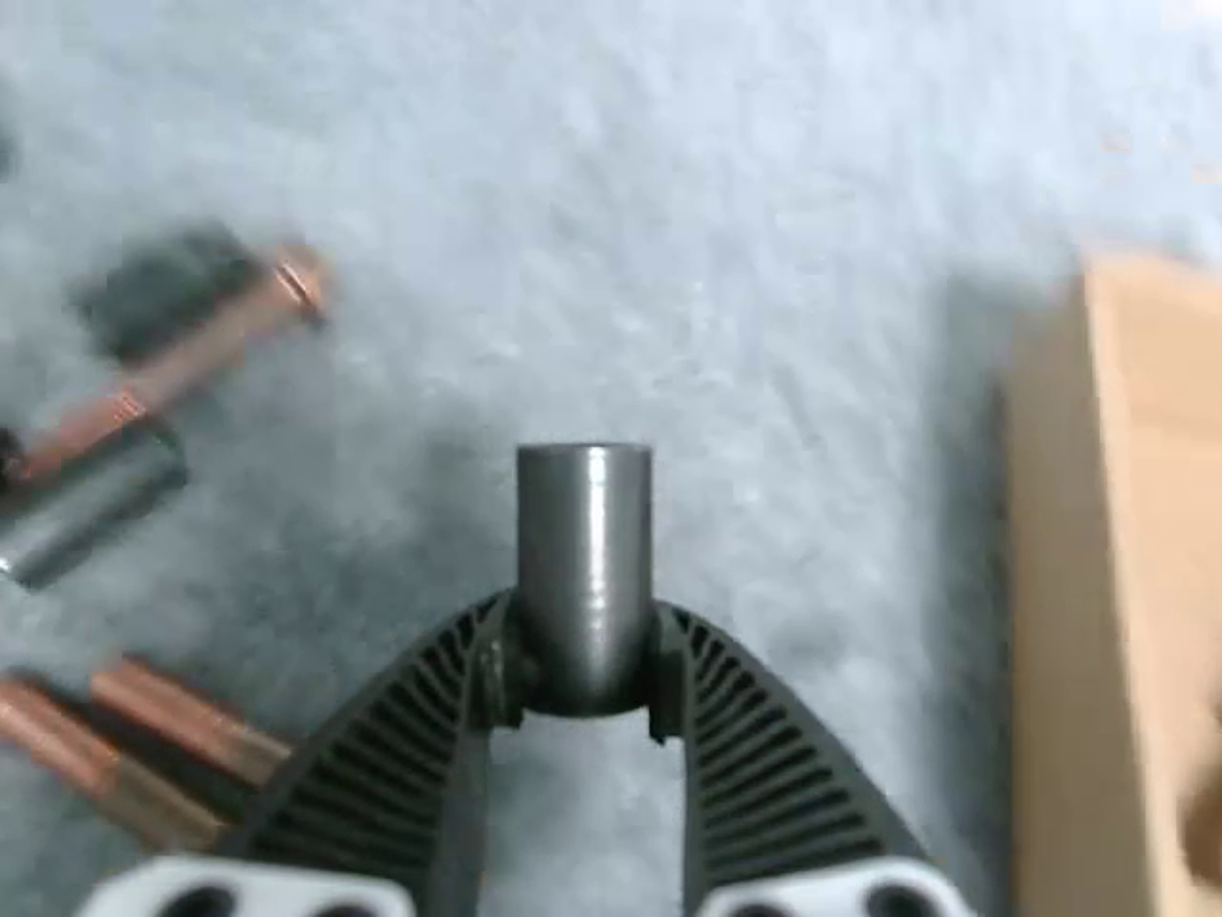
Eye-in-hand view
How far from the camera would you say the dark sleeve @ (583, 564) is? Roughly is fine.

11 centimetres or so.

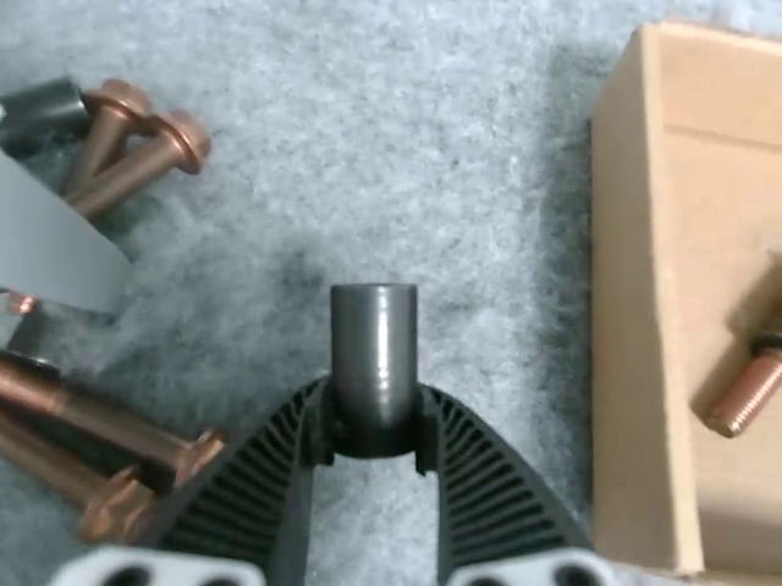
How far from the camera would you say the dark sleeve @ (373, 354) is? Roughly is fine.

12 centimetres or so.

